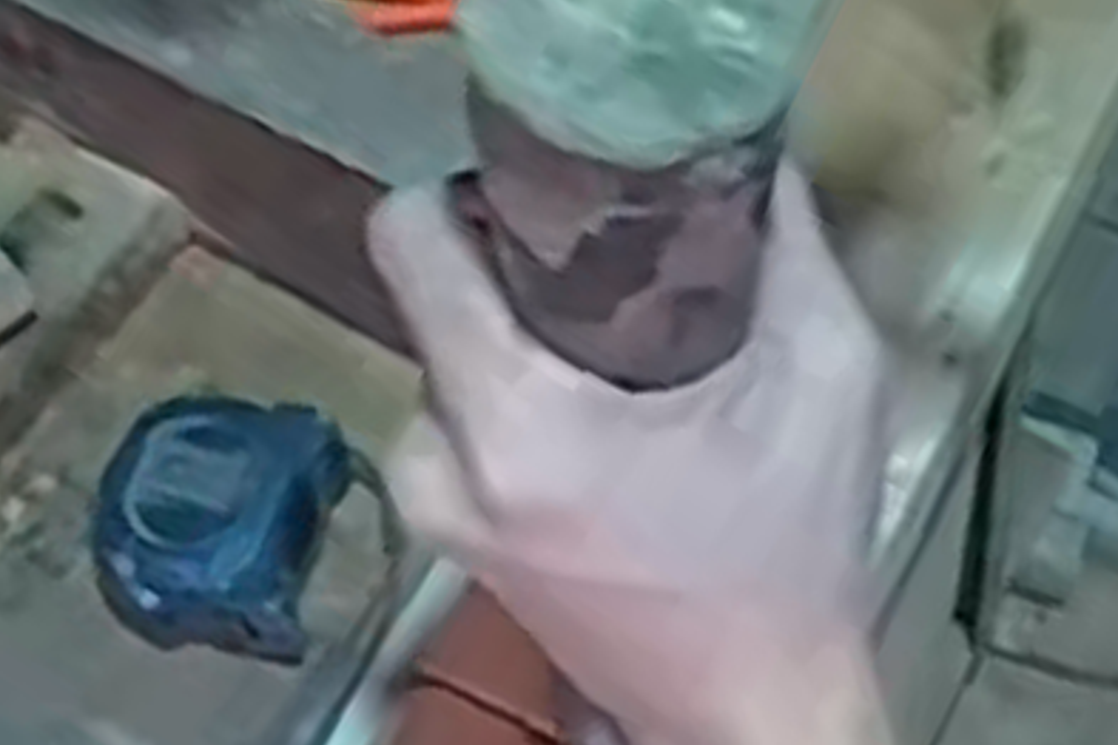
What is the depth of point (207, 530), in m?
0.61
